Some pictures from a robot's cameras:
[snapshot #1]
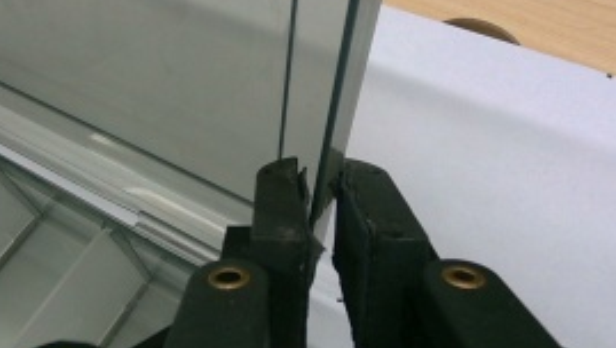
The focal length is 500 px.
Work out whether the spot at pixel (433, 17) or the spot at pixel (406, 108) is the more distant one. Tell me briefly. Looks like the spot at pixel (433, 17).
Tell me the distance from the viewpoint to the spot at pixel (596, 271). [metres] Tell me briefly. I'd estimate 0.17 metres.
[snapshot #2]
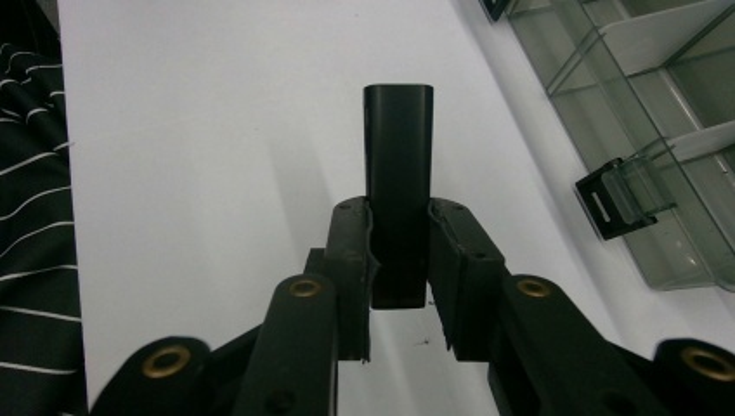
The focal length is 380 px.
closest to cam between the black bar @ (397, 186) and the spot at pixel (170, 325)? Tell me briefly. The nearer one is the black bar @ (397, 186).
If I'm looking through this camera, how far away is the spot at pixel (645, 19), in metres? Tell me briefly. It's about 0.14 metres away.
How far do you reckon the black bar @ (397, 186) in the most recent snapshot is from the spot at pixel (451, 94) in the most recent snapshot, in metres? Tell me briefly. Roughly 0.10 metres.
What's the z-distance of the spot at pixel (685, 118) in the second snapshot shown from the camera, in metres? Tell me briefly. Its depth is about 0.18 metres.
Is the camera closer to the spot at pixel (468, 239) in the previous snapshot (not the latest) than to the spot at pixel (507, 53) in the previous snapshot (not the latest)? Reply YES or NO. YES
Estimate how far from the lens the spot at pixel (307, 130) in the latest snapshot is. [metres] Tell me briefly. That's 0.17 metres.
